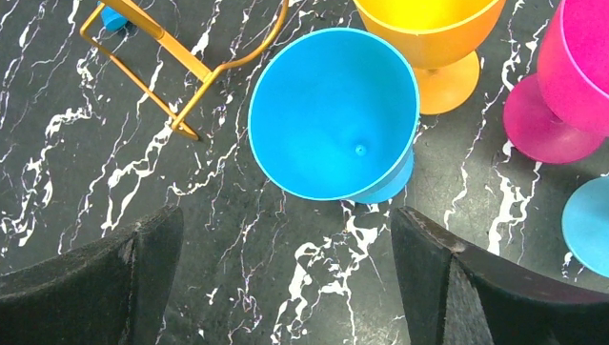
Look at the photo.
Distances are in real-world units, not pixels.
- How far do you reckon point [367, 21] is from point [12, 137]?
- 45.5 centimeters.
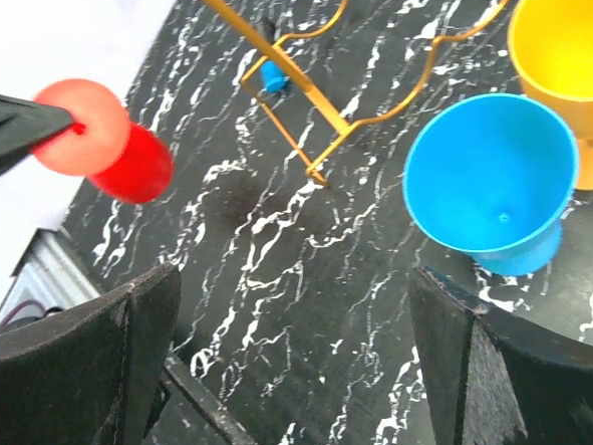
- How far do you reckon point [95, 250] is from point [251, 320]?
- 30.5 centimeters.
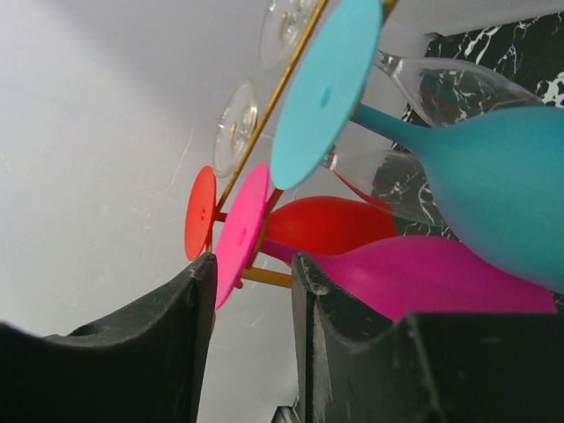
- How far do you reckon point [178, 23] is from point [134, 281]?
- 38.8 centimeters.
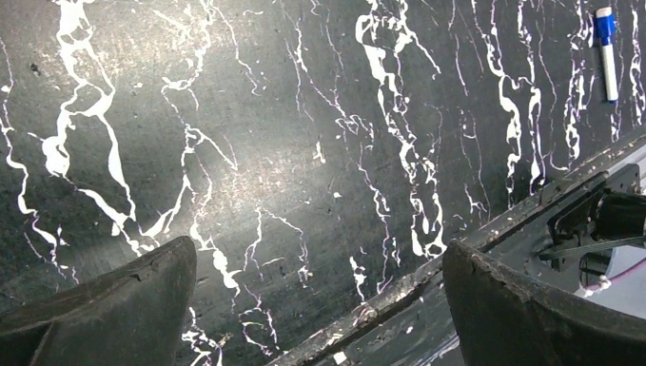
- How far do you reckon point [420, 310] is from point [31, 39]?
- 34.7 centimeters.
